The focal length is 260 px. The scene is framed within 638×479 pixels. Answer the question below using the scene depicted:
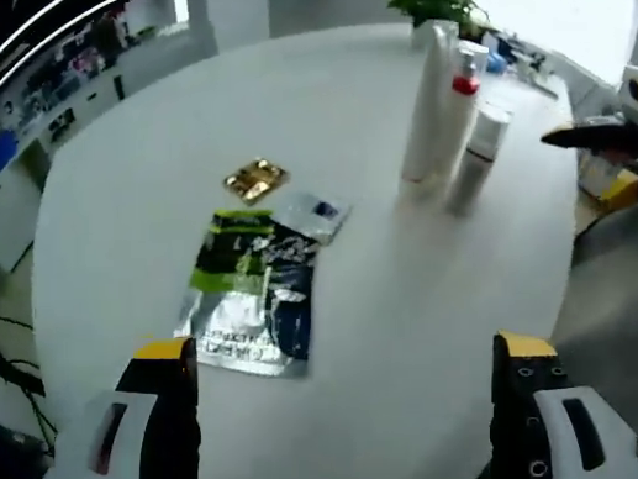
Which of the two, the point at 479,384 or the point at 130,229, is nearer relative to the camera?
the point at 479,384

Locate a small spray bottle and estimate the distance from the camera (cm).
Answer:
(478,158), 18.8 cm

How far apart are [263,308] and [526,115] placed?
2.176 ft

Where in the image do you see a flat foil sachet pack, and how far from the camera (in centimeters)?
[249, 306], 20.5 centimeters

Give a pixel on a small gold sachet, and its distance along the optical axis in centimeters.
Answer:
(254, 180), 29.9 centimeters

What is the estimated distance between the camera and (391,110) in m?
0.393

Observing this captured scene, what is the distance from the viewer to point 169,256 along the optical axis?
24.2 cm

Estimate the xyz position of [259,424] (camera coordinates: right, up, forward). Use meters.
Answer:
(-0.045, -0.135, 0.153)

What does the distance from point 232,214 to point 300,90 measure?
329 millimetres

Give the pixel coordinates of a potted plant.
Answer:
(435, 0)

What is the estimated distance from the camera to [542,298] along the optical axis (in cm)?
18.5

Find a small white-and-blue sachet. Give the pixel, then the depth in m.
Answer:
[314,215], 0.259 m

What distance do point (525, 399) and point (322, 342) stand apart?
0.157 metres

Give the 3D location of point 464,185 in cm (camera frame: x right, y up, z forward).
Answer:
(13.7, 5.0, 21.6)

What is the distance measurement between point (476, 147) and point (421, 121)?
5.4 centimetres

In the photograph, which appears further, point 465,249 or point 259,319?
point 465,249

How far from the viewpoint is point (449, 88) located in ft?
0.587

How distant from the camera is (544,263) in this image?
207 mm

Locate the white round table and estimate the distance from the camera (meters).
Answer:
[410,294], 0.207 meters

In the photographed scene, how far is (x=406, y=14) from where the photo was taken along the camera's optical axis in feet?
2.098

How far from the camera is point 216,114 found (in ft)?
1.388

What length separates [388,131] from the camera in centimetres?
35.2

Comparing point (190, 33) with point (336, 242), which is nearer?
point (336, 242)
